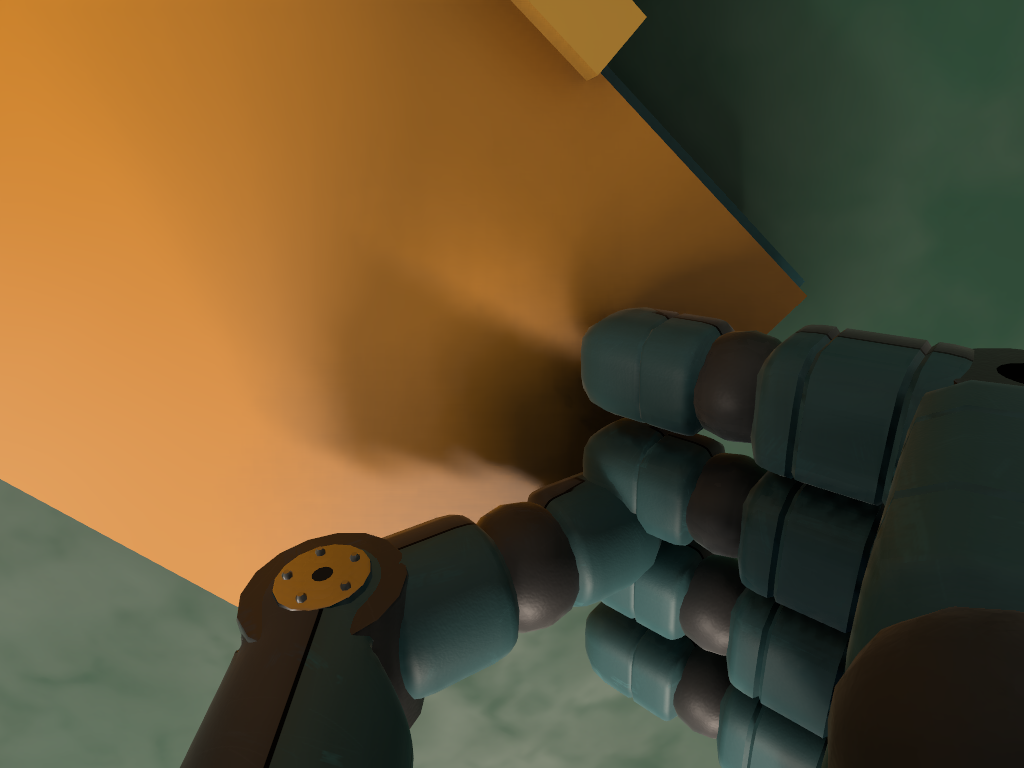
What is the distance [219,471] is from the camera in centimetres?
15.4

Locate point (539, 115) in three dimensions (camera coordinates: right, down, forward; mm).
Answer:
(6, -58, 126)

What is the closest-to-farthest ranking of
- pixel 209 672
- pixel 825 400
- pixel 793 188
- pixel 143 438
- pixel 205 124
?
pixel 825 400
pixel 205 124
pixel 143 438
pixel 793 188
pixel 209 672

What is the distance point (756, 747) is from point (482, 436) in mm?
95

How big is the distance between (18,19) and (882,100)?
218 mm

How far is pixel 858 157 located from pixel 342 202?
0.159 metres

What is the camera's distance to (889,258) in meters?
0.197

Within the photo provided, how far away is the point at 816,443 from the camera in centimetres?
9.9

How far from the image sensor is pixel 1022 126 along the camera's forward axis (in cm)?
18.3

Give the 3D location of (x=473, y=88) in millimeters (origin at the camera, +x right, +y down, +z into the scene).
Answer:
(-8, -62, 123)

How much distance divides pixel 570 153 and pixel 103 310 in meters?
0.113

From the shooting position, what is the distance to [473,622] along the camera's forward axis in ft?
0.373

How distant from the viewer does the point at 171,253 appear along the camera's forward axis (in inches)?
5.20

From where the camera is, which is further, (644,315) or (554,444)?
(554,444)

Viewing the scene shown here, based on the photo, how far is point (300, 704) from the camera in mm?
86

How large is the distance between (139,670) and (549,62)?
0.276m

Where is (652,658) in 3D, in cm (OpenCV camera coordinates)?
(3.6, 7.0, 15.0)

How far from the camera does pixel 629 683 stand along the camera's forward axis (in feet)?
0.516

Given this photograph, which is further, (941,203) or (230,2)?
(941,203)

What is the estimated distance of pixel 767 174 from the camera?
184 mm

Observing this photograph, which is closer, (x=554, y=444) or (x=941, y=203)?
(x=554, y=444)

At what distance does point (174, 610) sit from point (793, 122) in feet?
0.930

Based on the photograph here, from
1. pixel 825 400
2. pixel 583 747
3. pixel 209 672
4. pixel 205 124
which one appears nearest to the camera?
pixel 825 400
